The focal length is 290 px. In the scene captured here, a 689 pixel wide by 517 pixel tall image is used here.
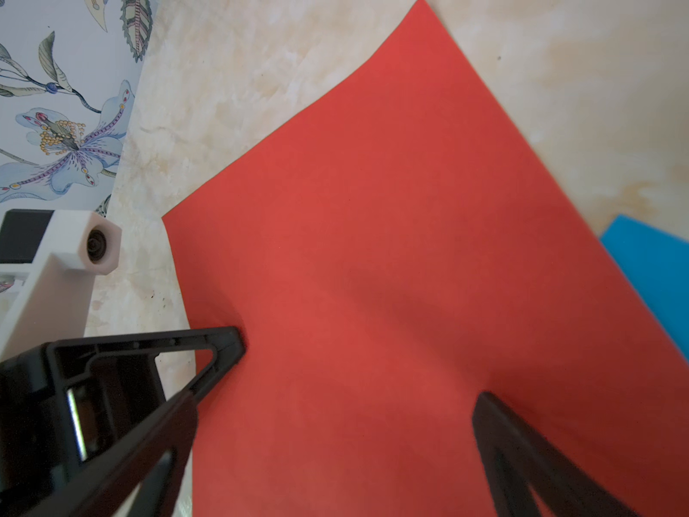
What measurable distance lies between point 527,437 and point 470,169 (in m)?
0.078

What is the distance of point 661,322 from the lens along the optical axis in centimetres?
7.6

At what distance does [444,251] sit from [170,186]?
11.51 inches

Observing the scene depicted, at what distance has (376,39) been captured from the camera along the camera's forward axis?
0.146 m

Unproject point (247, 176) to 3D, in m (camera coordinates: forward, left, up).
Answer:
(0.197, 0.067, 0.053)

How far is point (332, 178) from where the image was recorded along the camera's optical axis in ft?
0.479

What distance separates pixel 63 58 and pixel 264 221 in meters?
0.442

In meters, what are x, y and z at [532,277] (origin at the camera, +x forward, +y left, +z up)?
(0.091, -0.057, -0.005)

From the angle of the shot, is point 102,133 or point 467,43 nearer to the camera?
point 467,43

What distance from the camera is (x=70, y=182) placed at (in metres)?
0.424

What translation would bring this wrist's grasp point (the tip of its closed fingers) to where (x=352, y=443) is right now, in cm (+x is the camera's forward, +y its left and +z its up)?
(2.3, -0.5, -2.2)

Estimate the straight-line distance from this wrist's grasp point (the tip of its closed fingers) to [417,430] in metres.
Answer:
0.031

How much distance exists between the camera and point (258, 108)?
0.207 metres

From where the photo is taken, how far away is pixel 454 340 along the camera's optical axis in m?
0.101

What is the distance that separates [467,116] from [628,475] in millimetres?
110

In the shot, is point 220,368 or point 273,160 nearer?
point 220,368

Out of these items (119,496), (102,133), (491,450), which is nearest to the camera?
(119,496)

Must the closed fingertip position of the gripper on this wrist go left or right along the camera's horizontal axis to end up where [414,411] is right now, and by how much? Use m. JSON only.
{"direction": "right", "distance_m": 0.028}

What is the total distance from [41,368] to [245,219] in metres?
0.114

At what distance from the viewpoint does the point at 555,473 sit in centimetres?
6.5

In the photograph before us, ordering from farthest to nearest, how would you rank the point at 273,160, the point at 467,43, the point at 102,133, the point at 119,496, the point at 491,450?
the point at 102,133
the point at 273,160
the point at 467,43
the point at 491,450
the point at 119,496

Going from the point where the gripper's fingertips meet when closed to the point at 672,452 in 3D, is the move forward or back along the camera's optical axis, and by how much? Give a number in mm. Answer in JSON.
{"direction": "back", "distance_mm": 23}

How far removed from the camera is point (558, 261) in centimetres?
8.7

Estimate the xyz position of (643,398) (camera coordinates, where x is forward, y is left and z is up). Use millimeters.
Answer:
(76, -76, -33)

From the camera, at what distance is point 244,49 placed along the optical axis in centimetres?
23.1

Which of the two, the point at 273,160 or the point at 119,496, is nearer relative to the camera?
the point at 119,496

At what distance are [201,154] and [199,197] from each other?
0.051 m
